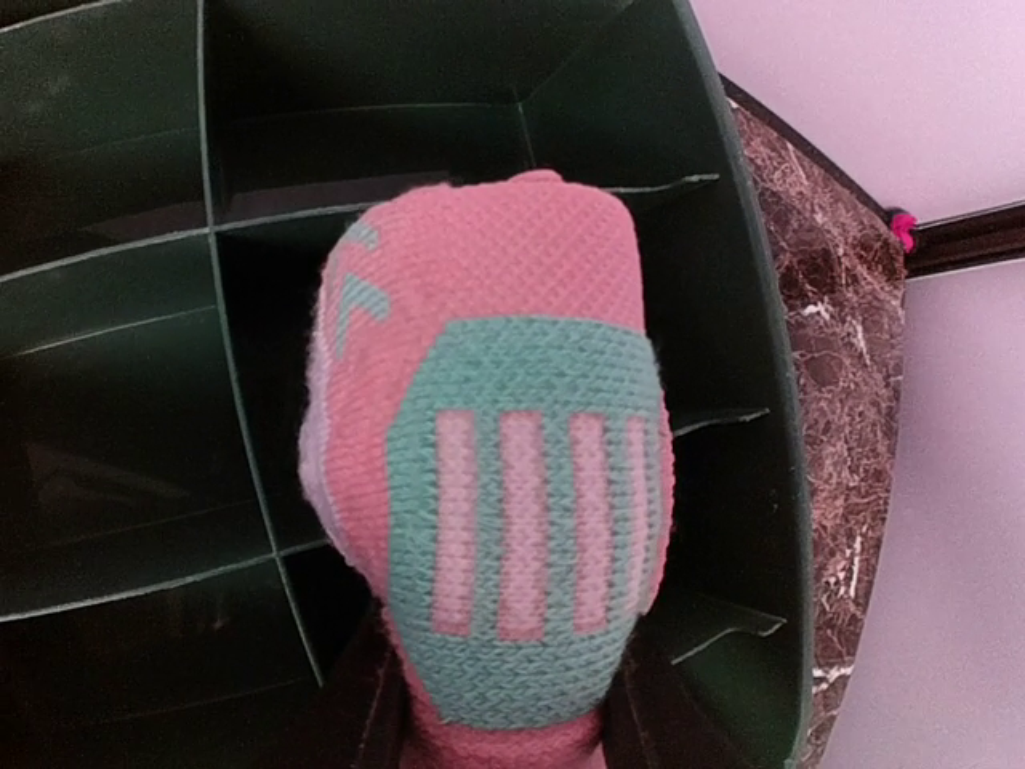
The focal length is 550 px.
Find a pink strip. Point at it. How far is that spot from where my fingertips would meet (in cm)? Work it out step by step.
Where the fingertips would meet: at (503, 581), depth ≈ 8.1 cm
Pink strip: at (524, 532), depth ≈ 5.2 cm
Ahead = object depth - fingertip depth = 5.2 - 8.1 = -2.9 cm
Right of the fingertips ≈ 0.2 cm
Down from the fingertips ≈ -1.6 cm
Total distance = √(ahead² + right² + down²) = √((-2.9)² + 0.2² + (-1.6)²) = 3.3 cm
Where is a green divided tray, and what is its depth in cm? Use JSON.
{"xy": [180, 177], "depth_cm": 14.1}
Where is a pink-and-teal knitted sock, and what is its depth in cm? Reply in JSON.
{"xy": [486, 468], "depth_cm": 5.4}
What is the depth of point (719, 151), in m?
0.12
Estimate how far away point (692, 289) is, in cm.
13.6
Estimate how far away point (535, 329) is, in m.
0.06
